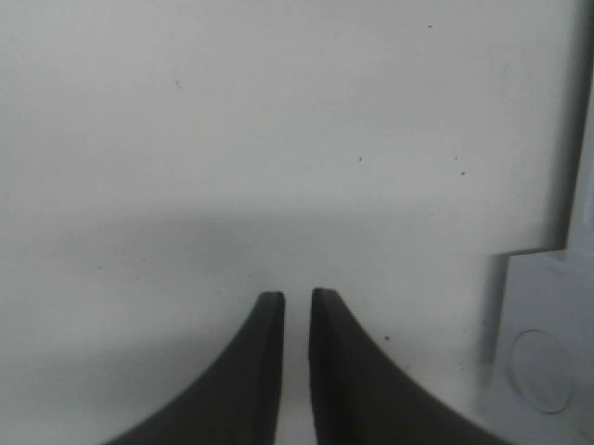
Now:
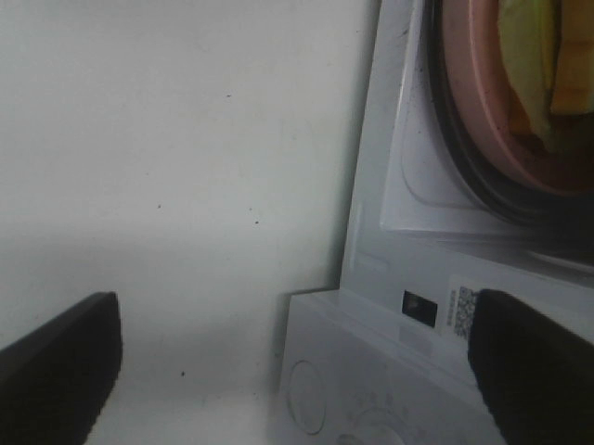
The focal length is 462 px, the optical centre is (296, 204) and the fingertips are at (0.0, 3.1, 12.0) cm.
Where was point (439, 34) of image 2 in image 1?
out of view
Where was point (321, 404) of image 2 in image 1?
[565, 381]
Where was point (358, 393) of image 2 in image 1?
out of view
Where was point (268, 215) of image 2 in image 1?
[476, 164]
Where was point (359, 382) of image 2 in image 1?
out of view
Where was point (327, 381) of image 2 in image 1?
[574, 355]
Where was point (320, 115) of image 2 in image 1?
[536, 39]
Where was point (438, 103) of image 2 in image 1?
out of view
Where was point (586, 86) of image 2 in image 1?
out of view
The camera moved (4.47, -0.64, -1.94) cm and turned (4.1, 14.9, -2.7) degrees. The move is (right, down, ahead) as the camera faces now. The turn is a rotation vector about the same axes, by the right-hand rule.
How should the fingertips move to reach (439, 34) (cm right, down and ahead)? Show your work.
Match in image 1: out of view, so can't triangulate
Depth ~ 26.1 cm
Right of the camera = (x - centre x) * depth / focal length = (439 - 296) * 26.1 / 462 = 8.1 cm
Down from the camera = (y - centre y) * depth / focal length = (34 - 204) * 26.1 / 462 = -9.6 cm
From the fingertips = (right, down, depth) - fingertips = (8.1, -9.6, 26.1) - (0.0, 3.1, 12.0) = (8.1, -12.7, 14.1) cm
Is that point where the fingertips would close? no
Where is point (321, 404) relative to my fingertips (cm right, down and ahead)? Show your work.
Match in image 1: (565, 381)
Lens distortion: small
With the camera's turn undone = (565, 381) rotated by (-4.1, -14.9, 2.7) degrees = (419, 408)
Shift in x = 419 - 321 = 98 px
Pixels from centre = 419 - 296 = 123 px
Depth = (focal length * move right - pixels from centre * move ahead) / shift = (462 * 4.47 - 123 * (-1.94)) / 98 = (2065.14 - (-238.62)) / 98 = 2303.76 / 98 = 23.5 cm
Right of the camera = (x - centre x) * depth / focal length = (321 - 296) * 23.5 / 462 = 1.3 cm
Down from the camera = (y - centre y) * depth / focal length = (404 - 204) * 23.5 / 462 = 10.2 cm
From the fingertips = (right, down, depth) - fingertips = (1.3, 10.2, 23.5) - (0.0, 3.1, 12.0) = (1.3, 7.1, 11.5) cm
Is that point where the fingertips would close? no
